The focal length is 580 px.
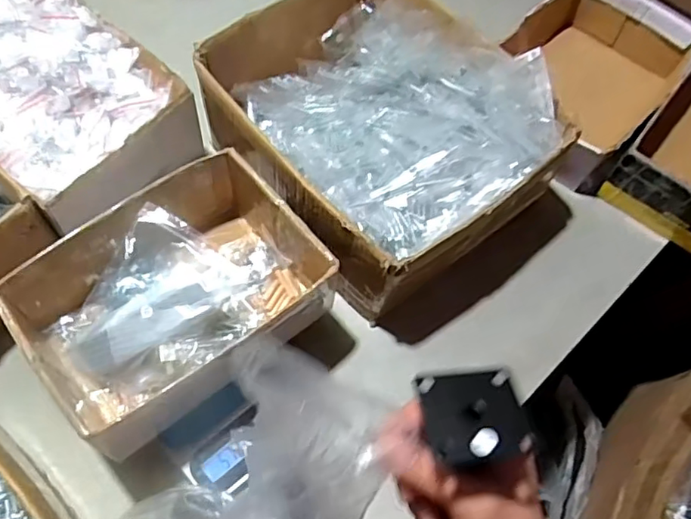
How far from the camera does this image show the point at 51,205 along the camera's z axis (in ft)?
1.728

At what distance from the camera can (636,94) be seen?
748 mm

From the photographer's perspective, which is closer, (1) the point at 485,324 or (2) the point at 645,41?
(1) the point at 485,324

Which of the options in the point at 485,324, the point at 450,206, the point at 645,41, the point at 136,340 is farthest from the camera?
the point at 645,41

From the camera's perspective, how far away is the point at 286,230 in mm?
529

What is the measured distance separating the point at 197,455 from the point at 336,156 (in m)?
0.316

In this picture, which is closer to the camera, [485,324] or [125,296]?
[125,296]

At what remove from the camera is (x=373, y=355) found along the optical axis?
23.02 inches

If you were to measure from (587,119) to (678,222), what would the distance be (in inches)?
7.13

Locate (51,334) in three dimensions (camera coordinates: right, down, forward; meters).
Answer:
(-0.276, 0.071, 0.519)

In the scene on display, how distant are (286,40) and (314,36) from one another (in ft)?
0.133

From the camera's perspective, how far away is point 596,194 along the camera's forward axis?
0.685 metres

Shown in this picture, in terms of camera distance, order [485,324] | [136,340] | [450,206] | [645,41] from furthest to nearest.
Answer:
[645,41], [485,324], [450,206], [136,340]

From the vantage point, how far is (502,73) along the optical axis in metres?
0.589

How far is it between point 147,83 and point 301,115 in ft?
0.533

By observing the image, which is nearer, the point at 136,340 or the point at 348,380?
the point at 136,340

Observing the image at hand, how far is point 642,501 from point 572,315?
238 mm

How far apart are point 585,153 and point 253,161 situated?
0.359m

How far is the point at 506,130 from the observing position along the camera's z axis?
59.0 cm

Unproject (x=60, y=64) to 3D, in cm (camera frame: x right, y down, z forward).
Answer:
(-29.0, -19.5, 59.7)

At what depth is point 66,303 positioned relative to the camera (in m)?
0.534

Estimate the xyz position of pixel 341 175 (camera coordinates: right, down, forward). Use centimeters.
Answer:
(-0.6, -7.7, 56.7)

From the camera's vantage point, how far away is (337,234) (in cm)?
52.7
